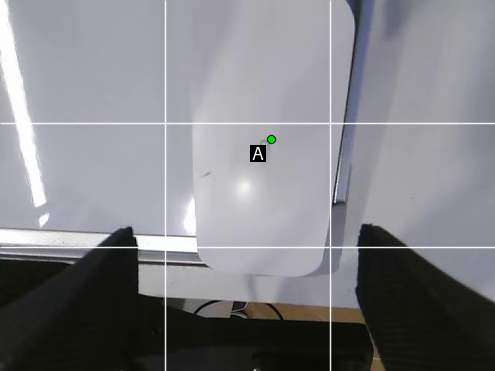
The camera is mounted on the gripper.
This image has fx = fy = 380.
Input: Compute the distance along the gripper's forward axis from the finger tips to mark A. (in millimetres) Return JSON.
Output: {"estimate_mm": 51}
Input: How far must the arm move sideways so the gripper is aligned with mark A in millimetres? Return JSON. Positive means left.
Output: {"left_mm": -12}
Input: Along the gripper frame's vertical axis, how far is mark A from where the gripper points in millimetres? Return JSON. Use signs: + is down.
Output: {"down_mm": -20}
